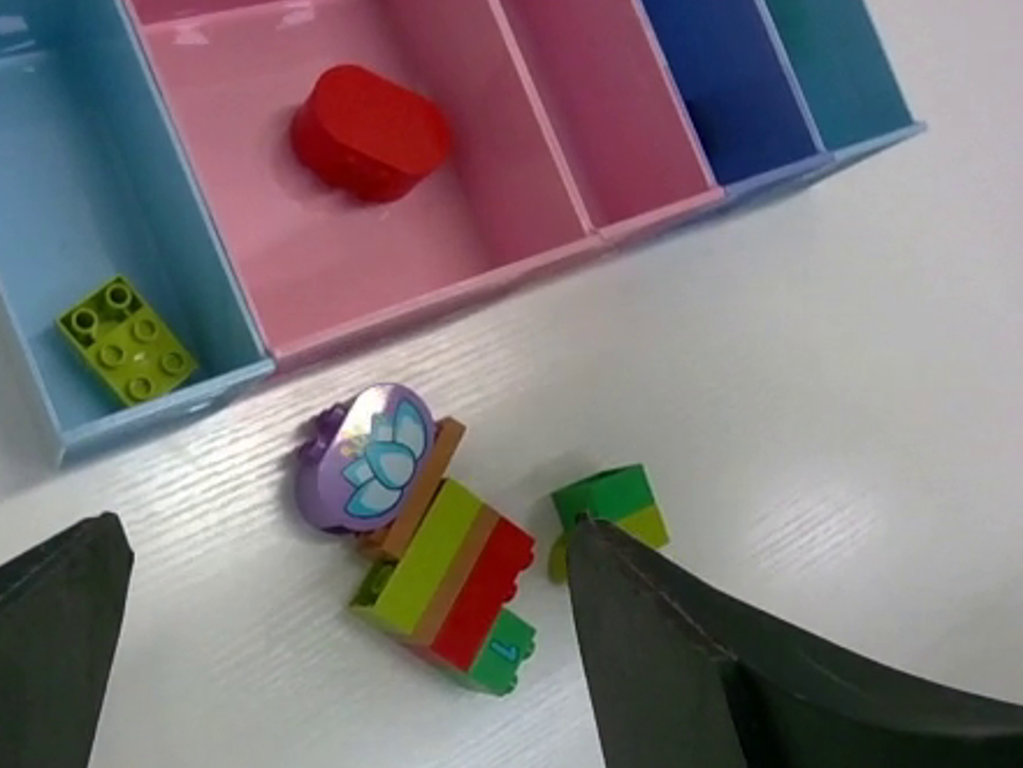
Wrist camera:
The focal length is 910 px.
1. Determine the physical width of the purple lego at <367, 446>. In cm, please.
About 4.3 centimeters.
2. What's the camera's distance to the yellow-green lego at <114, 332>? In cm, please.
About 34.0 centimeters.
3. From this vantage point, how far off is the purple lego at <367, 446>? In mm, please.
About 362 millimeters.
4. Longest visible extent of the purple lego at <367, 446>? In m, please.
About 0.065 meters.
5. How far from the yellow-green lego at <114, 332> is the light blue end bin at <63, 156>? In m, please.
About 0.081 meters.
